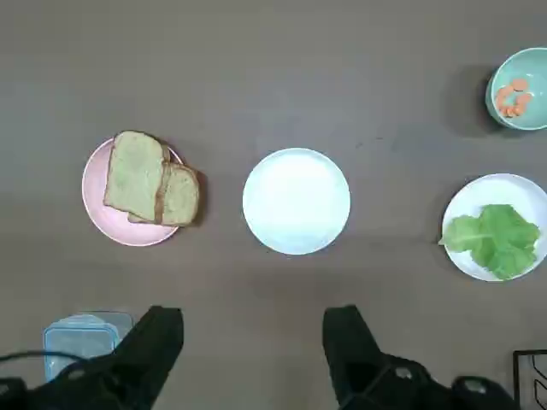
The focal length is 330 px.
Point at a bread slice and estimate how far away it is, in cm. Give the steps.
Location: (138, 155)
Edge pixels: (131, 213), (143, 133)
Span in the image = √((143 - 131)² + (213 - 133)²) = 81 px
True span ≈ 14.0 cm
Depth = focal length × true span / span in the image = 330 × 14.0 / 81 = 57.0 cm
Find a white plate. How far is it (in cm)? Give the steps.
Location: (297, 190)
Edge pixels: (243, 201), (349, 201)
Span in the image = 349 - 243 = 106 px
True span ≈ 18.5 cm
Depth = focal length × true span / span in the image = 330 × 18.5 / 106 = 57.6 cm
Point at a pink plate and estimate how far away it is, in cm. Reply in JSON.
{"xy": [111, 221], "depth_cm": 59.9}
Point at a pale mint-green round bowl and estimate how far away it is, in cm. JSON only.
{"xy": [526, 64], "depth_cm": 51.5}
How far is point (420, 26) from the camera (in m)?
0.543
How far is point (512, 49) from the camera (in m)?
0.537
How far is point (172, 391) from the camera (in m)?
0.648
